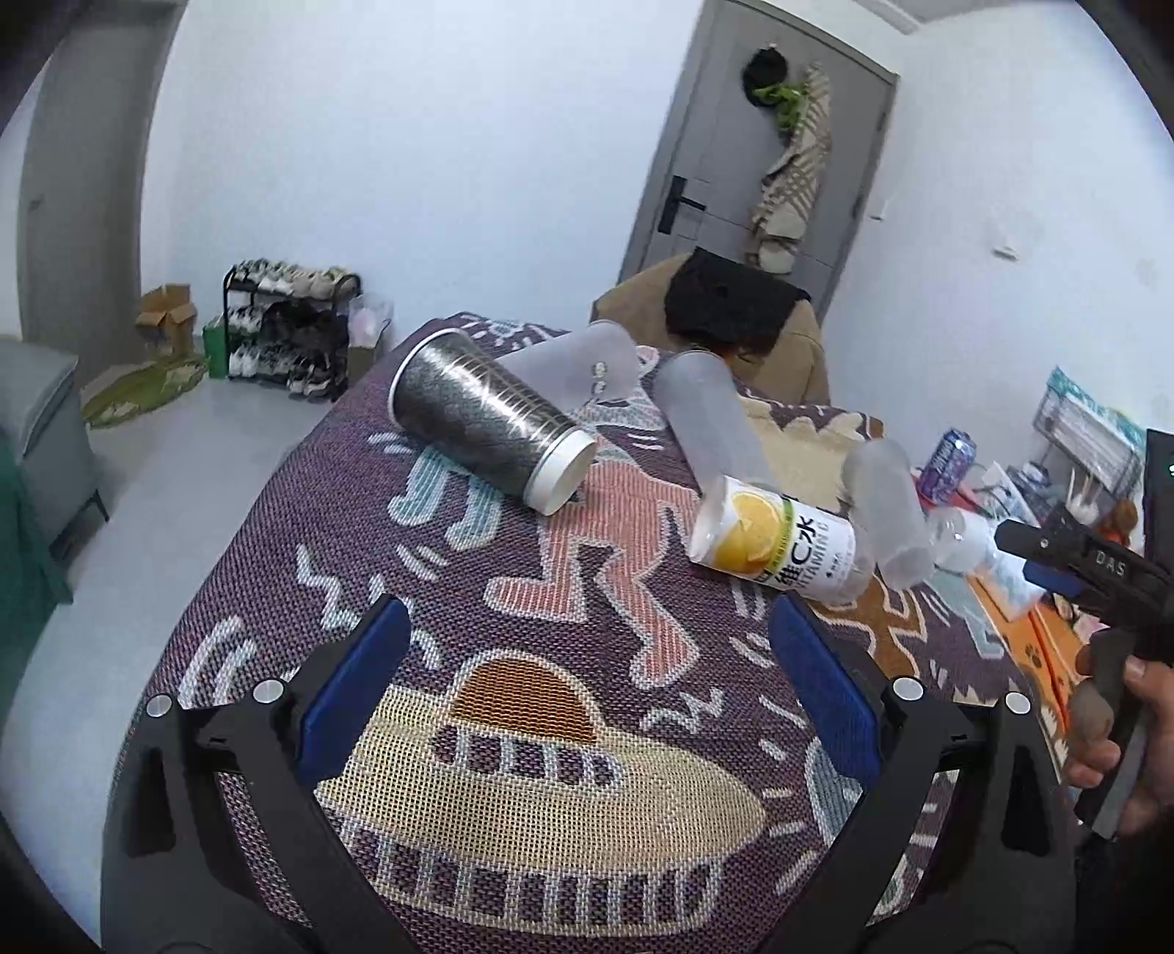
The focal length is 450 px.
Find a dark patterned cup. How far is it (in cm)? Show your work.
Position in the image: (450, 395)
Opposite edges: (459, 463), (522, 382)
Size in pixels = √((522 − 459)² + (463 − 382)²) = 103 px
True size ≈ 6.8 cm
Distance = focal length × true size / size in pixels = 450 × 6.8 / 103 = 29.7 cm
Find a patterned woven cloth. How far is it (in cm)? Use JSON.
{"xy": [588, 759], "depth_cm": 17.4}
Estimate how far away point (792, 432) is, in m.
0.537
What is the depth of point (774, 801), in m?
0.166
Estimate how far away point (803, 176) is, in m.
1.238
